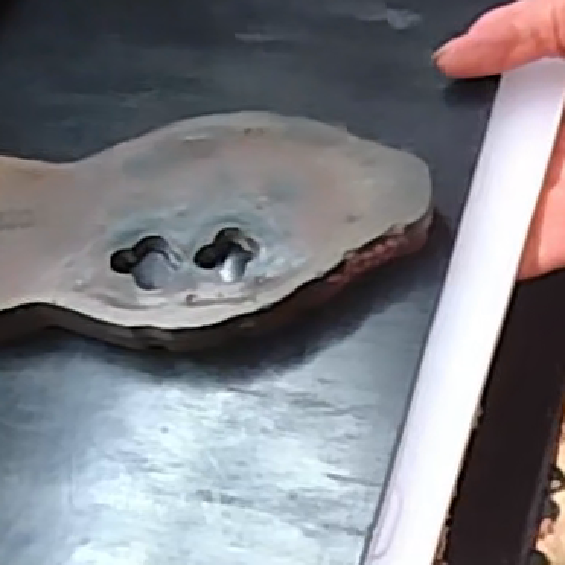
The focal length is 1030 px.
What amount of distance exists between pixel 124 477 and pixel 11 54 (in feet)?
0.65

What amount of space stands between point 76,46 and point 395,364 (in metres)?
0.20

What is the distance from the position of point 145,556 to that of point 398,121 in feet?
0.59

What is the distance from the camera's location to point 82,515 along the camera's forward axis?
32.3 cm

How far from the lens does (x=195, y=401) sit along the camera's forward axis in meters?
0.34

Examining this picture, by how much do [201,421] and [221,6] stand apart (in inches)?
7.29

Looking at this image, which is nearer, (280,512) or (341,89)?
(280,512)

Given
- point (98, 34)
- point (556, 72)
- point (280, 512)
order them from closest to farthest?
point (280, 512) < point (556, 72) < point (98, 34)

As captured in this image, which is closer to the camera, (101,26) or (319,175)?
(319,175)

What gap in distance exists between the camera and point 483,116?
374 mm

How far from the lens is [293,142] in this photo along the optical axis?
1.161 ft

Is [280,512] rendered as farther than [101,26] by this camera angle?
No

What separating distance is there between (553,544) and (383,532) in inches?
3.41

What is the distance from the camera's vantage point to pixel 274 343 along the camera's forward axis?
34.5 cm

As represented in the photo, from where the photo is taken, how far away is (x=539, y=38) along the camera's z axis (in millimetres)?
370

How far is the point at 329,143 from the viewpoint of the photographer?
0.35 m

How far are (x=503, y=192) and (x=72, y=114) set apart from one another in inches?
6.72

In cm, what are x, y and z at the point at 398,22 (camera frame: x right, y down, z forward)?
(4.7, -10.5, 40.9)

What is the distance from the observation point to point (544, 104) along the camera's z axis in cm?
38.3

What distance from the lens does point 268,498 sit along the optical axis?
0.32 meters

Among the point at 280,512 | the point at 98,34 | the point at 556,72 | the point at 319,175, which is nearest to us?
the point at 280,512

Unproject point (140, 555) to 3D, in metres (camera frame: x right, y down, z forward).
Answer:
(-0.042, 0.081, 0.315)

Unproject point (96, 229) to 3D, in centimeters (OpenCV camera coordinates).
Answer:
(-6.3, -1.8, 35.1)
